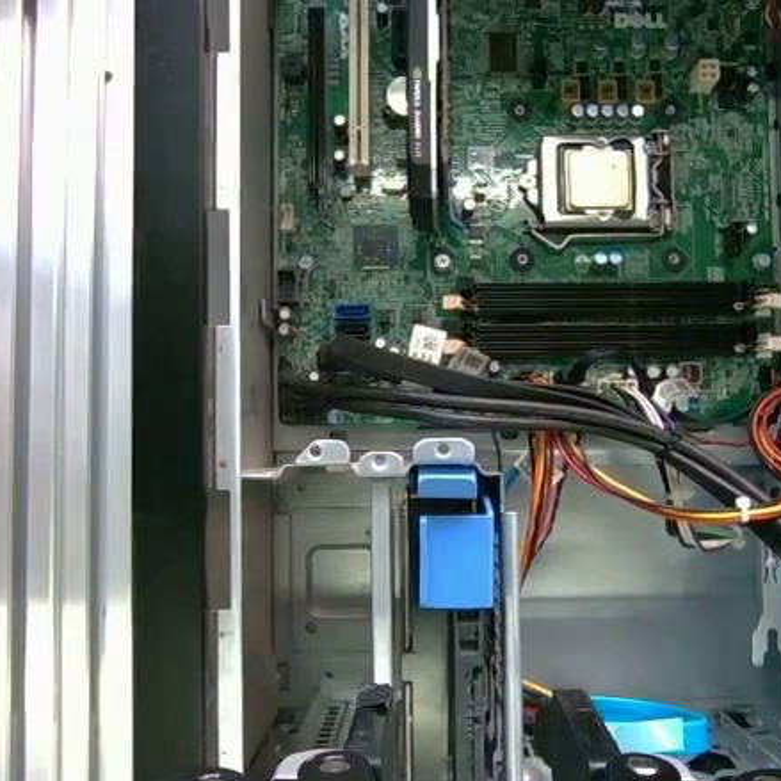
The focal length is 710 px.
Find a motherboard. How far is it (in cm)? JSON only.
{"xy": [523, 185], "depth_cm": 34.3}
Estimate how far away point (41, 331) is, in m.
0.36
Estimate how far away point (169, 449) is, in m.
0.18
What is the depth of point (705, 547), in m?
0.31
